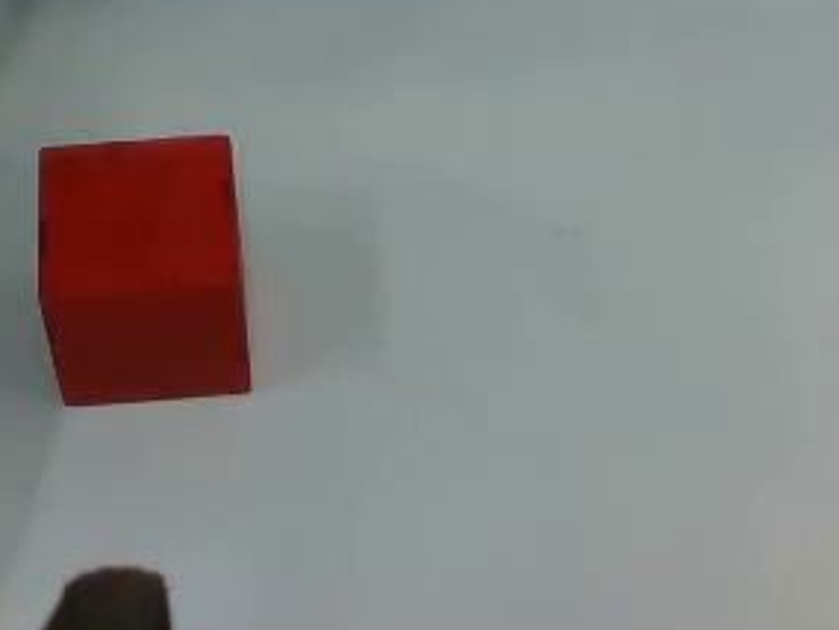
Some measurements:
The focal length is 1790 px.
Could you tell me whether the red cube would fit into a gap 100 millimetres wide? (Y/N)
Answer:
Y
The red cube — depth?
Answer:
About 433 millimetres
